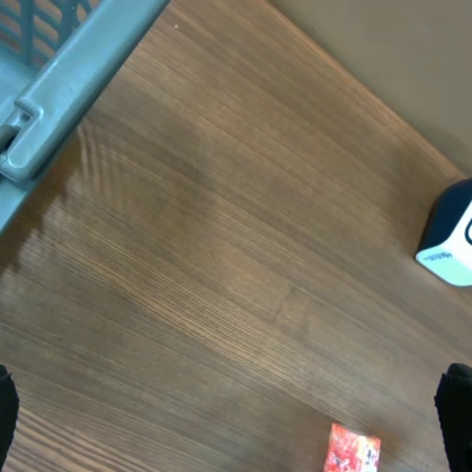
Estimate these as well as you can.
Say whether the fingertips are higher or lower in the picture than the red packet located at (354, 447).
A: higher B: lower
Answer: A: higher
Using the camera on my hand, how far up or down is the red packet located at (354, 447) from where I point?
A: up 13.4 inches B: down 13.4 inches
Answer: B: down 13.4 inches
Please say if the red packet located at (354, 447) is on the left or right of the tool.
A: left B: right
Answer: B: right
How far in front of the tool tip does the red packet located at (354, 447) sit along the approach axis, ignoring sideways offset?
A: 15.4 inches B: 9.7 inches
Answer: B: 9.7 inches
